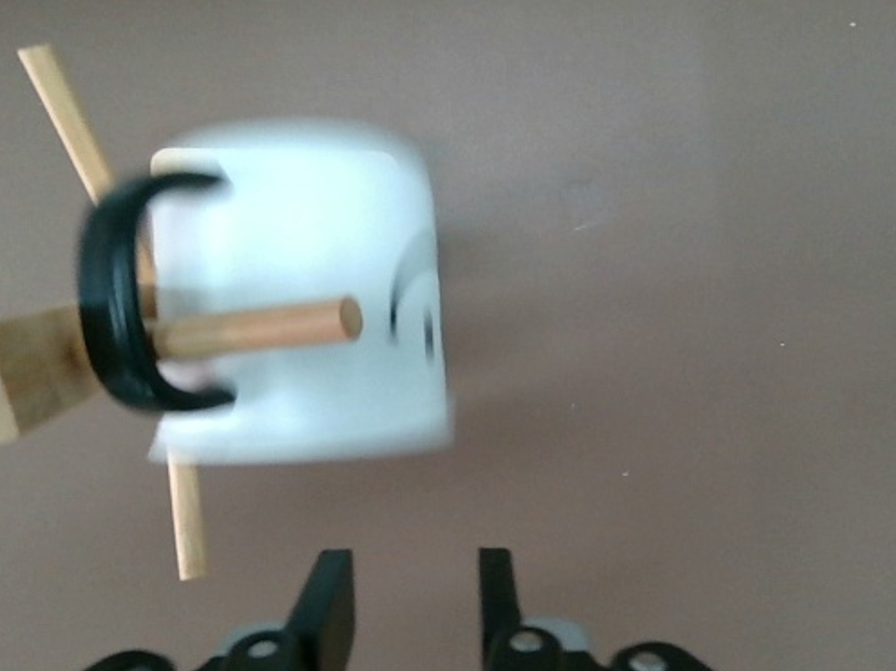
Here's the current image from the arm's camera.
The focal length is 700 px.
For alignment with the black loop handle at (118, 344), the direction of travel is left.
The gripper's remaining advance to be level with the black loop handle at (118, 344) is 27 millimetres.
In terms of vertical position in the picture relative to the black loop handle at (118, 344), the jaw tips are further down.
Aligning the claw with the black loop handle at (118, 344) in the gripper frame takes 81 millimetres left and 55 millimetres up.
